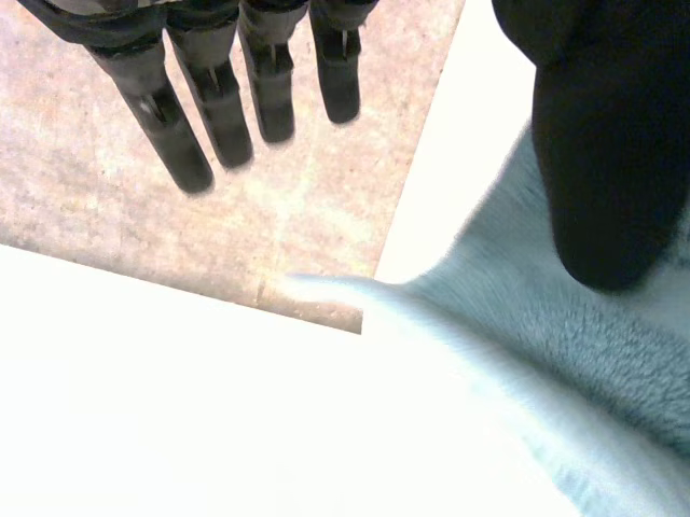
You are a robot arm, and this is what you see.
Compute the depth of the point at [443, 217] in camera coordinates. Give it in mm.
342 mm

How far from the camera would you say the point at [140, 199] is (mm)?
505 mm

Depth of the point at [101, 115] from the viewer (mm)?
474 mm

